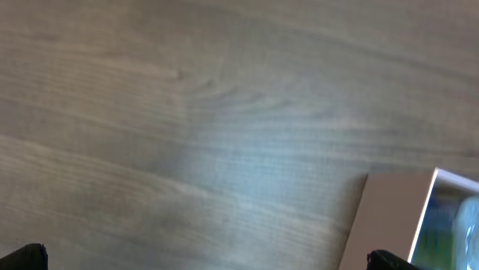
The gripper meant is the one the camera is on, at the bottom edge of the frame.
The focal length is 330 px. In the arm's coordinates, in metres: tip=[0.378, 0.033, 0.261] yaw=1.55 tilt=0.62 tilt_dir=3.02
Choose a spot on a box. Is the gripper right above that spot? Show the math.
Box: pixel (397, 193)
Where the gripper would land: (188, 213)
Gap right in the picture ≈ 0.198 m
Gap up in the picture ≈ 0.024 m
Picture right, in the arm's axes = (cos(yaw), sin(yaw)) = (cos(1.55), sin(1.55)) = (0.021, 1.000)
Picture up, in the arm's axes = (-sin(yaw), cos(yaw)) = (-1.000, 0.021)
Move = gap right · picture right + gap up · picture up = 0.198 · (0.021, 1.000) + 0.024 · (-1.000, 0.021) = (-0.020, 0.199) m
Goal = tip + move = (0.378, 0.033) + (-0.020, 0.199) = (0.358, 0.232) m
Distance to move = √((-0.020)² + 0.199²) = 0.200 m
Lined up (within 0.02 m)? 0.200 ≥ 0.02, so no
